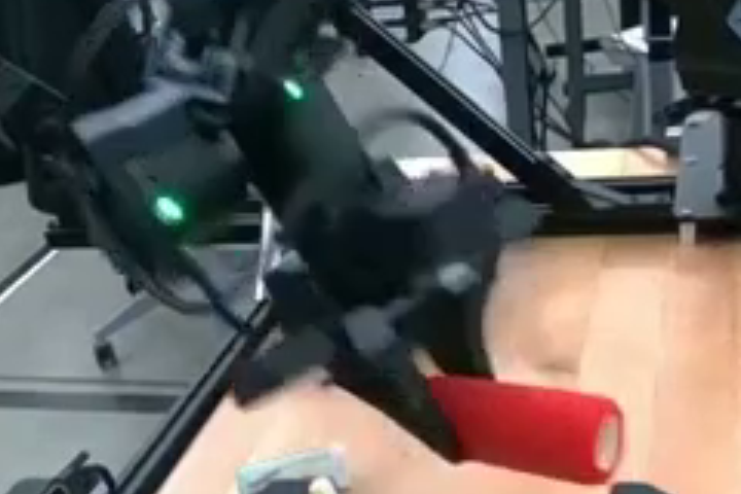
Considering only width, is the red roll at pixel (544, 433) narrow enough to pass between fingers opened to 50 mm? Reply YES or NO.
YES
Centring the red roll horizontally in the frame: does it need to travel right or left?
left
